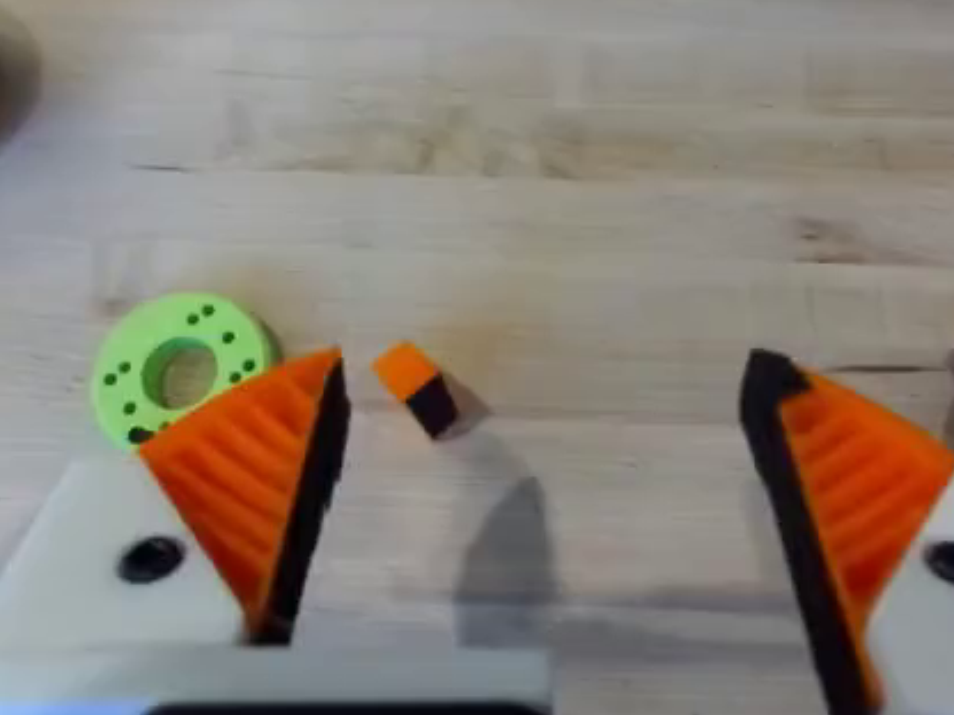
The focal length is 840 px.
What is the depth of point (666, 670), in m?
0.385
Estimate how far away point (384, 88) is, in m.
0.488
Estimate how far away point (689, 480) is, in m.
0.412
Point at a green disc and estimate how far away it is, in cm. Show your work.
Position in the image: (175, 324)
Edges: (91, 402), (246, 312)
Size in the image = sqrt((246 - 91)**2 + (402 - 312)**2) = 179 px
True size ~ 8.6 cm
Distance from the camera = focal length * true size / size in the image = 840 * 8.6 / 179 = 40.4 cm
